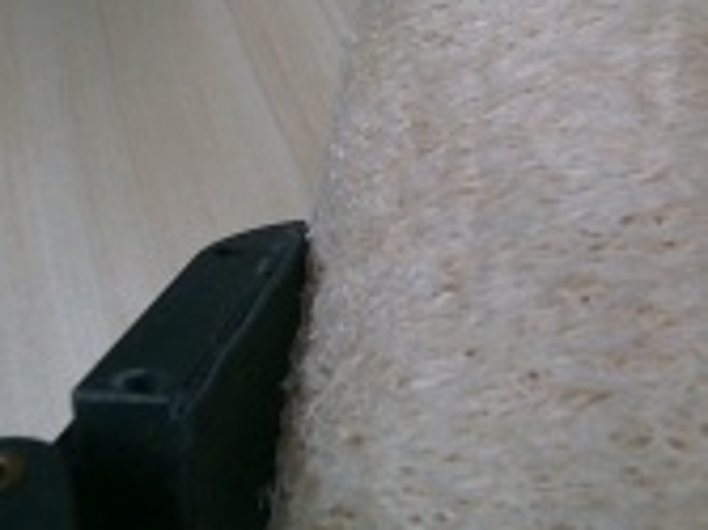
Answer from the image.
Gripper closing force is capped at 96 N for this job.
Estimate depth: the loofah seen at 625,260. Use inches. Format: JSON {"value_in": 2.2}
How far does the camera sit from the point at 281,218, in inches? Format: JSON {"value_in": 6.7}
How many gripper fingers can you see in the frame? One
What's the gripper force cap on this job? 96 N
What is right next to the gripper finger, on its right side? The beige fibrous object
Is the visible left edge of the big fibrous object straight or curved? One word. Curved
